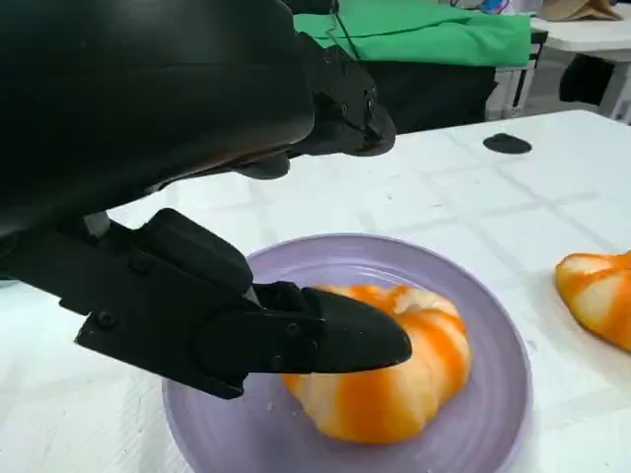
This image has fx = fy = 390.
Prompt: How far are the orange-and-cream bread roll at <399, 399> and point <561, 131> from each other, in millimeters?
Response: approximately 546 millimeters

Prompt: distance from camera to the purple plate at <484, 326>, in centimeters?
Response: approximately 24.0 centimeters

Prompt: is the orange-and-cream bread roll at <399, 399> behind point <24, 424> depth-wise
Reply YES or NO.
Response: NO

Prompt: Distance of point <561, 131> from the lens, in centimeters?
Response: approximately 55.5 centimeters

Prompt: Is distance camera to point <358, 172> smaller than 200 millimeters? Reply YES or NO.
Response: NO

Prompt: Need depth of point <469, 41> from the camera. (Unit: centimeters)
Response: approximately 65.2 centimeters

